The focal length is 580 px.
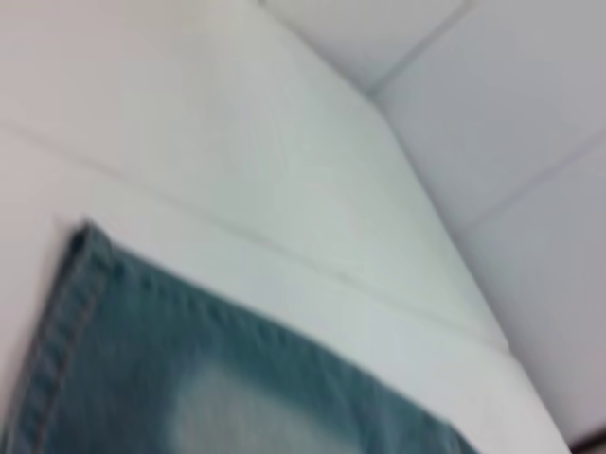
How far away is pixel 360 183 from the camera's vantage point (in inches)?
32.25

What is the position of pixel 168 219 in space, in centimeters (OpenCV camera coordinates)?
(-9.0, -0.8, 40.6)

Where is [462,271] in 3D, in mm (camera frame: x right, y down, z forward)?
(279, 69, 971)

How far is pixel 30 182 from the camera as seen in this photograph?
0.325m

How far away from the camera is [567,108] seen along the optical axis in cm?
102.3

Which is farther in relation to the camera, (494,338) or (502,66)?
(502,66)

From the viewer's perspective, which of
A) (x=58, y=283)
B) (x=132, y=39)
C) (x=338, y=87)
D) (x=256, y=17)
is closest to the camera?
(x=58, y=283)

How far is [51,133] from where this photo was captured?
0.360 meters

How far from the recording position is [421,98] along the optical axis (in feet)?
3.950

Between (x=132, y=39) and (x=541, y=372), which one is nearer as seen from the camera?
(x=132, y=39)

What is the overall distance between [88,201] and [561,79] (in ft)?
3.108

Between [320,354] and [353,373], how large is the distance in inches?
1.59

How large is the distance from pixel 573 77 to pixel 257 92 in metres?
0.639

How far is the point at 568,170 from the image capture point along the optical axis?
3.271 feet

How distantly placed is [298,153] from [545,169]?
54.5cm

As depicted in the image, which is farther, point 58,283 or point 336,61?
point 336,61

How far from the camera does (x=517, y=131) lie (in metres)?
1.070

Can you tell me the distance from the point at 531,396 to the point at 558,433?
62 mm

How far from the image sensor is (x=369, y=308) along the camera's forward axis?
1.943 ft

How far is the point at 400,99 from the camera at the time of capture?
1.235m

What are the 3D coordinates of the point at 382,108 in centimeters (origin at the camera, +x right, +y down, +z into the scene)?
(18.7, -26.9, 126.2)

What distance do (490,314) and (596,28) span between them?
54.1 cm

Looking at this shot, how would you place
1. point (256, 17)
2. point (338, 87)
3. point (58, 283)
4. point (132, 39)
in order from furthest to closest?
1. point (338, 87)
2. point (256, 17)
3. point (132, 39)
4. point (58, 283)
